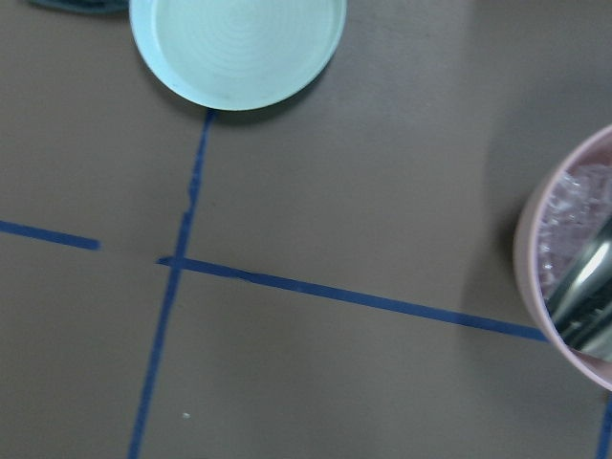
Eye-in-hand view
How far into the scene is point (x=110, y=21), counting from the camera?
402 millimetres
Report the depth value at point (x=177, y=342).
393 millimetres
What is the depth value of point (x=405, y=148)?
395 millimetres
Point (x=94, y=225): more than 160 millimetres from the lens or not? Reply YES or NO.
YES
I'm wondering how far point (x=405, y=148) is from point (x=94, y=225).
288 millimetres
